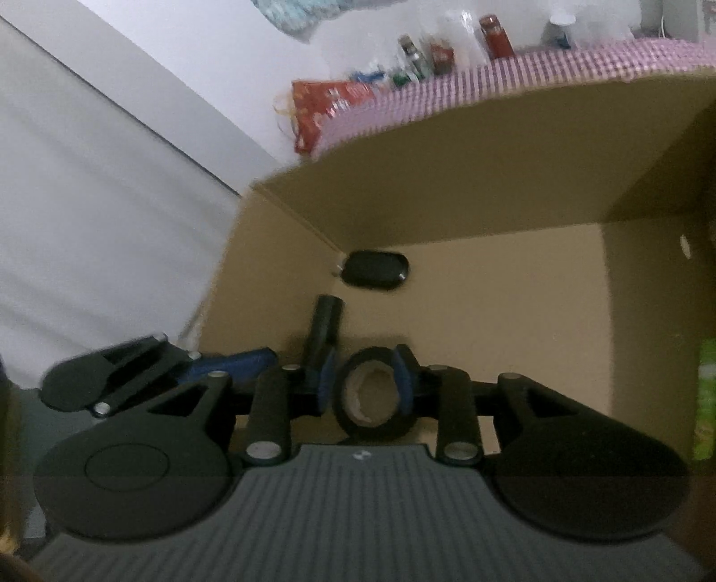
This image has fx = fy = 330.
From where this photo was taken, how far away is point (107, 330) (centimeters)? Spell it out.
Ninety-one centimetres

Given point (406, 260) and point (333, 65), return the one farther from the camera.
Point (333, 65)

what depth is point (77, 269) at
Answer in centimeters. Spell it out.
Eighty centimetres

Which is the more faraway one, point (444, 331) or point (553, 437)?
Point (444, 331)

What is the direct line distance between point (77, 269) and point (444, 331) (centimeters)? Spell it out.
One hundred fourteen centimetres

